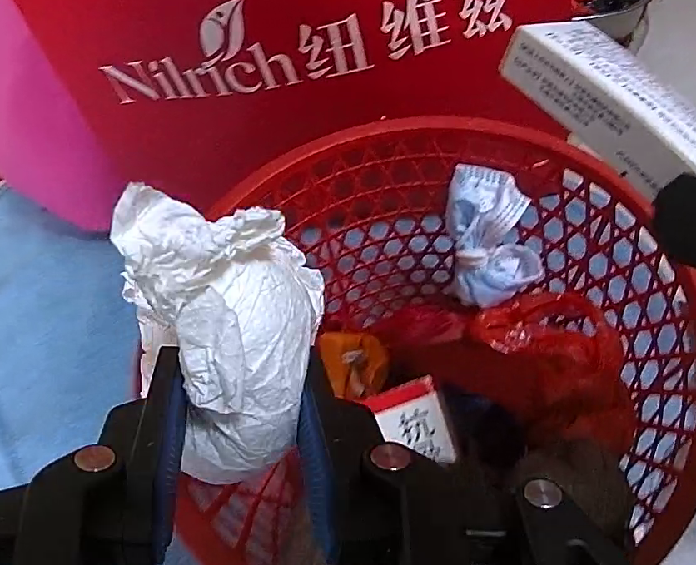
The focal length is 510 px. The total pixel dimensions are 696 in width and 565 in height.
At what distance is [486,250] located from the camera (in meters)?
0.268

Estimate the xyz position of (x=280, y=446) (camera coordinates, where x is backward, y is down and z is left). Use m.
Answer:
(-0.108, 0.036, 0.014)

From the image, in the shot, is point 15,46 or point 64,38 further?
point 15,46

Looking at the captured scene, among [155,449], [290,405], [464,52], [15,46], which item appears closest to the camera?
[155,449]

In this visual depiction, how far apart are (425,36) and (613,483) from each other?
0.851 ft

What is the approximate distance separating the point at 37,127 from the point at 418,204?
1.229ft

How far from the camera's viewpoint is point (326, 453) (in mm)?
86

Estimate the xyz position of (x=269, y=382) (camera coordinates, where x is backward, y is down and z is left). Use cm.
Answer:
(-10.0, 2.0, 1.5)

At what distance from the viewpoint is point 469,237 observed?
26.8 cm

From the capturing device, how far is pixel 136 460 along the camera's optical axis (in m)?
0.076

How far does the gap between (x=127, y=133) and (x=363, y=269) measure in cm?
20.2

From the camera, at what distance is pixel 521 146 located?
25.8cm

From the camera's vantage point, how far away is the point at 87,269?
0.438 m

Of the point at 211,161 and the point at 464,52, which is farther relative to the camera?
the point at 211,161

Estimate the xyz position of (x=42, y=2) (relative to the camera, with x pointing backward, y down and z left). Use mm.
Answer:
(-251, -183, 192)

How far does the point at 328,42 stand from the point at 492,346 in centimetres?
19.4

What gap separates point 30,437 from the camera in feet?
1.080

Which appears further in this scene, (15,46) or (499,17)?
(15,46)

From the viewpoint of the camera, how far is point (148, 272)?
0.087 meters

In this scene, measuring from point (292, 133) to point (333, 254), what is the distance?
9.4 centimetres

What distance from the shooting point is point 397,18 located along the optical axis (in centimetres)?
27.3

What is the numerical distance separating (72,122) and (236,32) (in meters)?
0.227

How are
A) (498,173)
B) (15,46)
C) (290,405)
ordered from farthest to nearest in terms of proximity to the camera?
(15,46)
(498,173)
(290,405)
